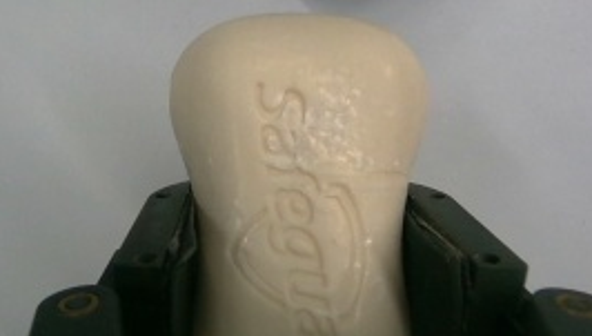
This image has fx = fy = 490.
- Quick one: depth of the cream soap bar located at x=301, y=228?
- 0.07 meters
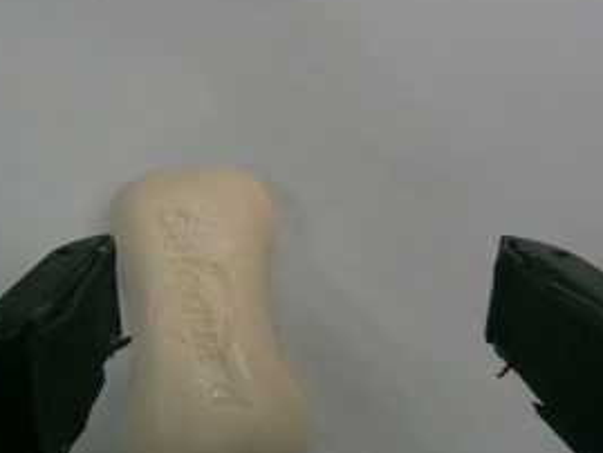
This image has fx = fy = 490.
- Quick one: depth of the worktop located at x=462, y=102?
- 0.20 meters
